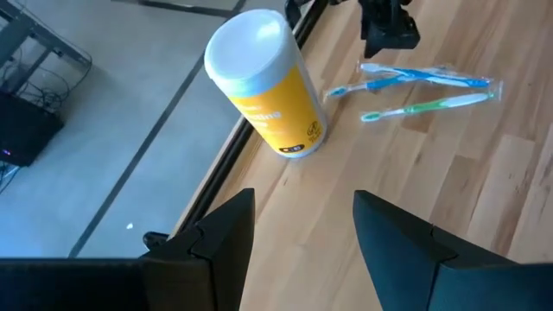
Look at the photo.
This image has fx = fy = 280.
Depth check: which is nearer the camera, the toothbrush seen at (473, 98) or the white lid seen at (248, 57)? Reply in plain English. Comparing the toothbrush seen at (473, 98) with the white lid seen at (248, 57), the nearer to the camera is the white lid.
With the gripper opened to 0.2 m, will the white lid seen at (248, 57) fit between the fingers? Return a boolean. True
